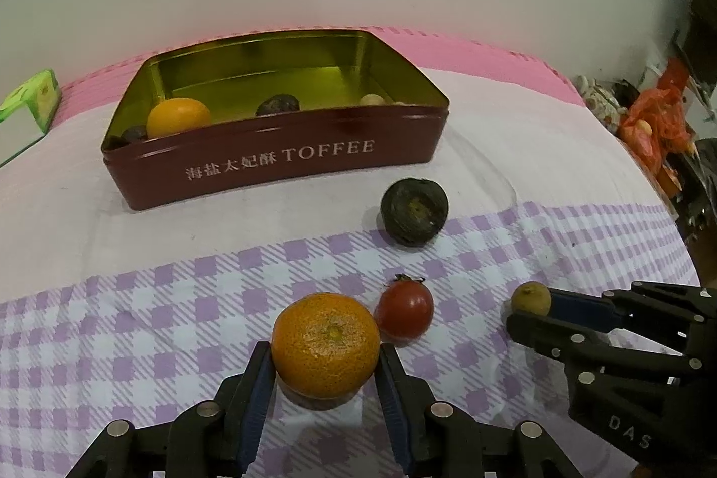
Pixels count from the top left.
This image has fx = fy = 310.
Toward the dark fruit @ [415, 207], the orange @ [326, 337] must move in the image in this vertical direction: up.
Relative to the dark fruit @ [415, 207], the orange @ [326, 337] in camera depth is closer.
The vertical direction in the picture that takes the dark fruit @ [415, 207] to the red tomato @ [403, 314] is down.
